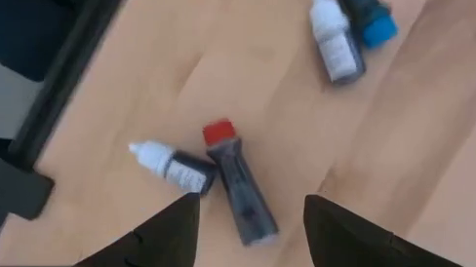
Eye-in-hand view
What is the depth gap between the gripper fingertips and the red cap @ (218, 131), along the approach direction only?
Looking down the gripper's axis, the fingertips are behind the red cap @ (218, 131) by 59 millimetres.
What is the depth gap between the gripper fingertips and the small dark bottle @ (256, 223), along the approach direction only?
Looking down the gripper's axis, the fingertips are behind the small dark bottle @ (256, 223) by 37 millimetres.
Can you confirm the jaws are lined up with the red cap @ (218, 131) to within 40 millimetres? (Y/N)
Y
